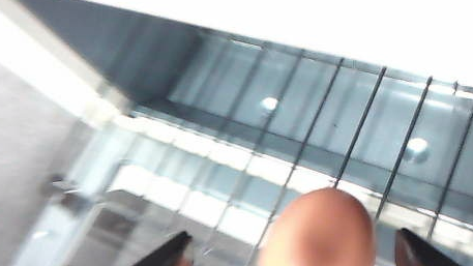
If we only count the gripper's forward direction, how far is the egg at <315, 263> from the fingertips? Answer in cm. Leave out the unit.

2.9

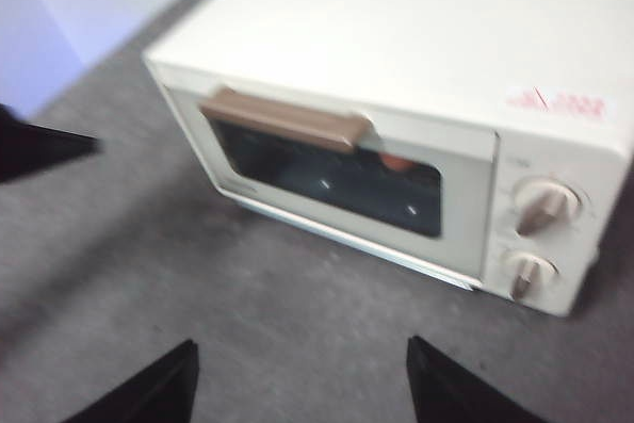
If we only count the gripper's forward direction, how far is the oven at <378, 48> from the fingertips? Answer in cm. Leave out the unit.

24.2

